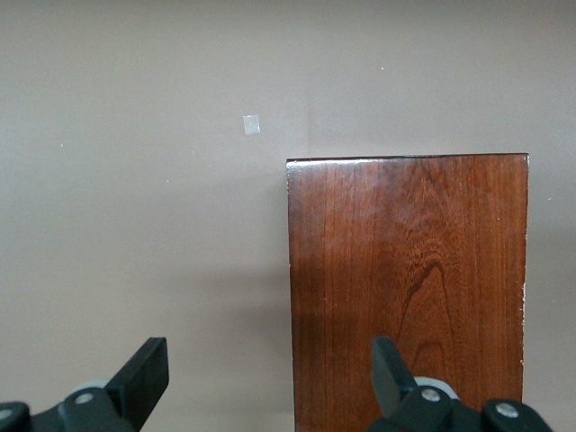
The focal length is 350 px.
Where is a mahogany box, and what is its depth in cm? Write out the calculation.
Location: (406, 289)
Edges: (291, 296), (524, 290)
Size in pixels = √((524 − 291)² + (296 − 290)²) = 233 px
Physical size ≈ 25.3 cm
Depth = focal length × physical size ÷ size in pixels = 350 × 25.3 ÷ 233 = 38.0 cm
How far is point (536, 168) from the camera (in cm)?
57.1
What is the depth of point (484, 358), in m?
0.38
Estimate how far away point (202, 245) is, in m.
0.58
